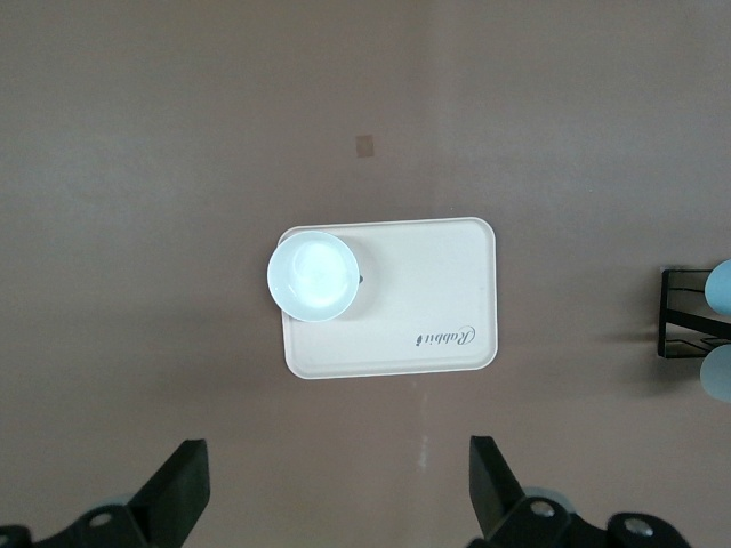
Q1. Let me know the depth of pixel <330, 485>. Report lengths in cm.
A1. 66.6 cm.

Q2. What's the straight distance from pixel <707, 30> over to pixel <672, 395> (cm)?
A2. 51.8 cm.

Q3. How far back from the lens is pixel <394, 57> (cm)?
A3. 60.0 cm.

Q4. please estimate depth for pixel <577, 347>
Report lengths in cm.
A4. 64.9 cm.

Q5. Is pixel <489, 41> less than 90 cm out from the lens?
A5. Yes.

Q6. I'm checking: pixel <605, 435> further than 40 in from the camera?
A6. No.

